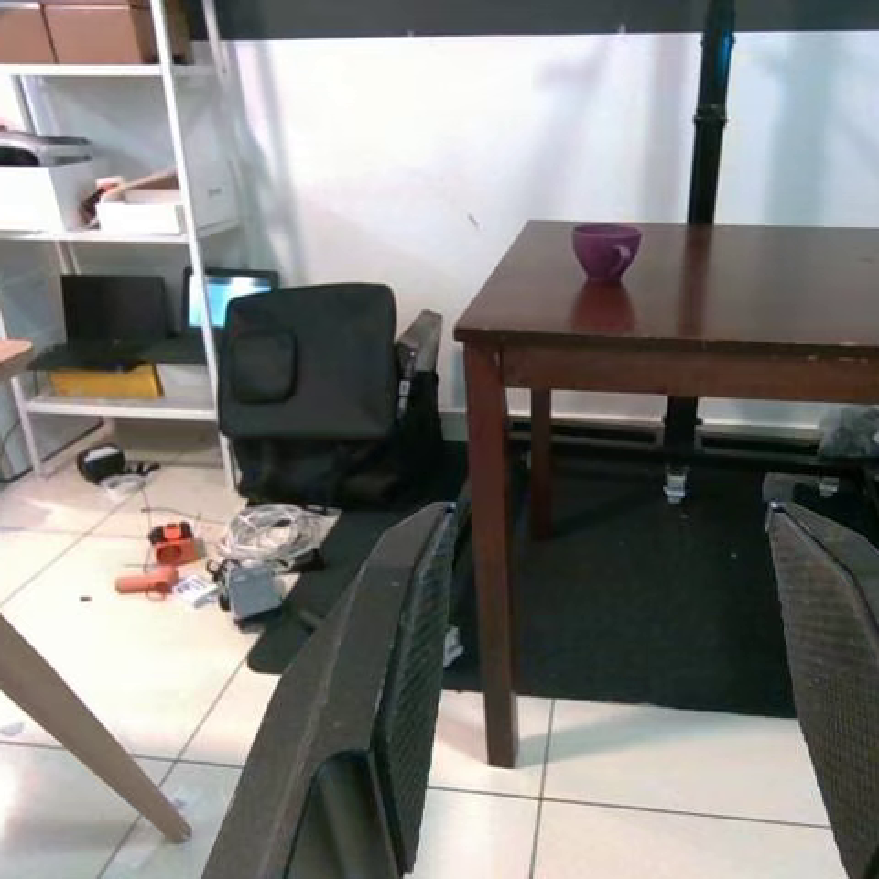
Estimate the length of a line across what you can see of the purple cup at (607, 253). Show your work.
Real size ≈ 7.4 cm
Opposite edges: (575, 253), (636, 253)
Apparent size = 636 - 575 = 61 px
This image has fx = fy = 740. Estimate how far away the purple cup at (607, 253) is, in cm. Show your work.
Depth = focal length × real size / apparent size = 740 × 7.4 / 61 = 89.8 cm
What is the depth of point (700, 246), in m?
1.10
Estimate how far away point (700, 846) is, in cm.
90.5
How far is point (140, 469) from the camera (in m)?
1.74
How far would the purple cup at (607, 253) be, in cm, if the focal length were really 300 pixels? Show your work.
Depth = focal length × real size / apparent size = 300 × 7.4 / 61 = 36.4 cm
